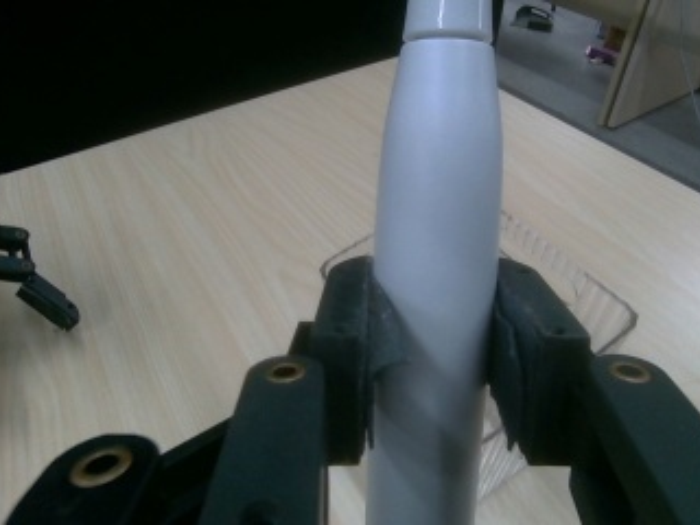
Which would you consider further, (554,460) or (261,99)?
(261,99)

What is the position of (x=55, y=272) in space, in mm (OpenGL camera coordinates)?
(-230, -8, -389)

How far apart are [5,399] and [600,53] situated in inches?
87.69

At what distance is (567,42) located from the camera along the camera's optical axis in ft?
6.728

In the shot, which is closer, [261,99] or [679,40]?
[261,99]

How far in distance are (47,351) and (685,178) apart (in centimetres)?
157.9

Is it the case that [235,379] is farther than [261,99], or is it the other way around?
[261,99]

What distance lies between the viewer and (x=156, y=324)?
1.130 ft

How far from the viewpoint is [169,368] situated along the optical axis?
1.042ft

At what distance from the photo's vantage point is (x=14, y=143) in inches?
23.60

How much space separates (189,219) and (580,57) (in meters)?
2.058

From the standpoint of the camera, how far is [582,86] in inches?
69.79

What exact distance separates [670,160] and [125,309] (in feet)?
5.262

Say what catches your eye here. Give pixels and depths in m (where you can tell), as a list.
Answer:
- clear box (567, 283)
- stick (436, 217): 0.083 m

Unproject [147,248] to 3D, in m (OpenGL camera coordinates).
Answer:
(-0.165, 0.012, -0.402)

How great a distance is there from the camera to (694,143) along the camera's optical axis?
145.5cm

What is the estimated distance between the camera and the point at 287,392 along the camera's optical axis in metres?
0.065

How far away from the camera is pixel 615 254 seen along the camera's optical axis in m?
0.360
